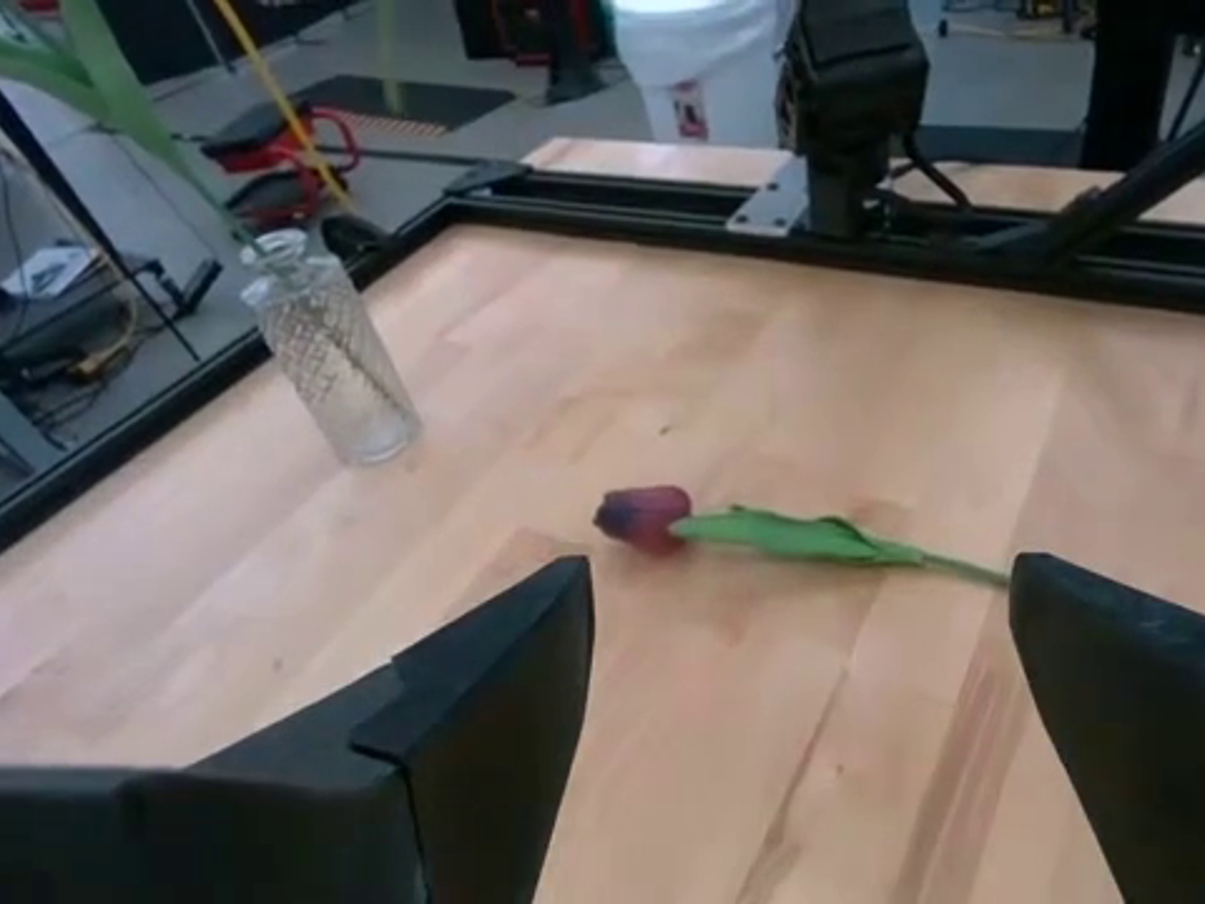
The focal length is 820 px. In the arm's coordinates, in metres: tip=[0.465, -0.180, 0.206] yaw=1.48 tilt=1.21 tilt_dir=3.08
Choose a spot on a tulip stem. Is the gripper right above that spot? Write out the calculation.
Tulip stem: at (942, 563)
Going straight down, the gripper lands: below the picture
Error right in the picture ≈ 0.072 m
Error up in the picture ≈ 0.180 m
Picture right, in the arm's axes = (cos(yaw), sin(yaw)) = (cos(1.48), sin(1.48)) = (0.091, 0.996)
Picture up, in the arm's axes = (-sin(yaw), cos(yaw)) = (-0.996, 0.091)
Move = error right · picture right + error up · picture up = 0.072 · (0.091, 0.996) + 0.180 · (-0.996, 0.091) = (-0.173, 0.088) m
New position = tip + move = (0.465, -0.180) + (-0.173, 0.088) = (0.292, -0.092) m
Distance to move = √((-0.173)² + 0.088²) = 0.194 m
Lined up (within 0.02 m)? 0.194 ≥ 0.02, so no
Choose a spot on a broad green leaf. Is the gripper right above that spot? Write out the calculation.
Broad green leaf: at (797, 538)
Going straight down, the gripper lands: below the picture
Error right in the picture ≈ 0.007 m
Error up in the picture ≈ 0.190 m
Picture right, in the arm's axes = (cos(yaw), sin(yaw)) = (cos(1.48), sin(1.48)) = (0.091, 0.996)
Picture up, in the arm's axes = (-sin(yaw), cos(yaw)) = (-0.996, 0.091)
Move = error right · picture right + error up · picture up = 0.007 · (0.091, 0.996) + 0.190 · (-0.996, 0.091) = (-0.189, 0.024) m
New position = tip + move = (0.465, -0.180) + (-0.189, 0.024) = (0.276, -0.156) m
Distance to move = √((-0.189)² + 0.024²) = 0.191 m
Lined up (within 0.02 m)? 0.191 ≥ 0.02, so no
